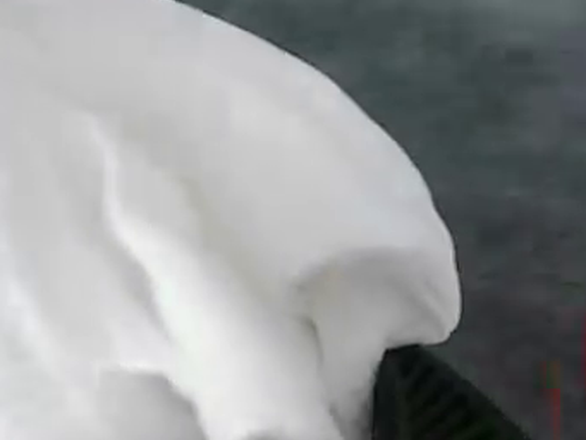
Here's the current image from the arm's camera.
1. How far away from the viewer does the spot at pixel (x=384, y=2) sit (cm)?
It's 21.0 cm away.
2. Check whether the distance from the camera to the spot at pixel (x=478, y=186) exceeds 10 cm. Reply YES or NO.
YES
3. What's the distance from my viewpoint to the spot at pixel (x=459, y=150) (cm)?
Somewhere near 20.7 cm.
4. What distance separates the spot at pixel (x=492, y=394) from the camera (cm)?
20.3 cm.
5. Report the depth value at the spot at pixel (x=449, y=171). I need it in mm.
That's 207 mm.
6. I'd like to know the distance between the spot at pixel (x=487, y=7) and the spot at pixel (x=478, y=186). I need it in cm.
That's roughly 4.9 cm.
